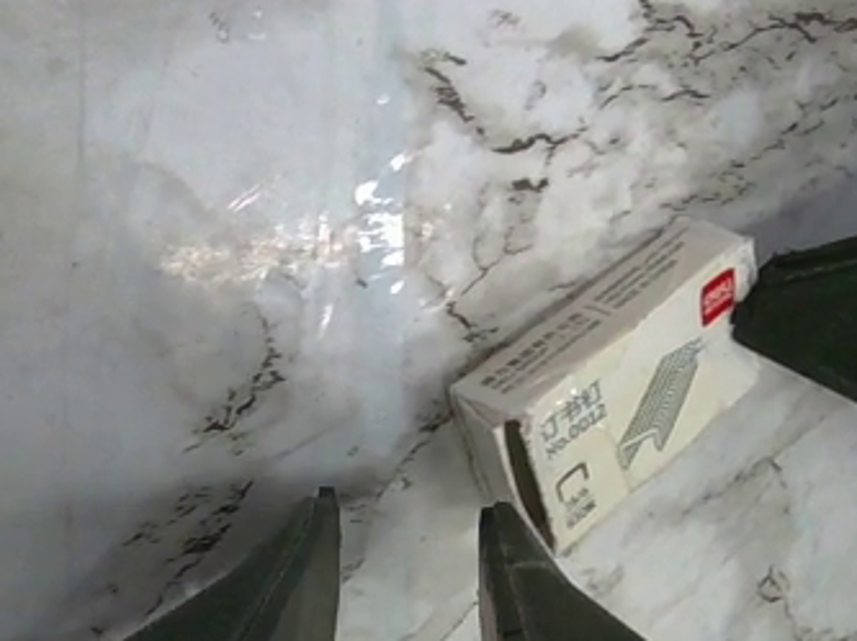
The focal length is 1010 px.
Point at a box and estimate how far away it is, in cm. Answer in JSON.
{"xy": [611, 384], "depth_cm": 15.8}
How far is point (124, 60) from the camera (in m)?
0.116
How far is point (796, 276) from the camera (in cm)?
16.9
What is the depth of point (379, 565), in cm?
16.7
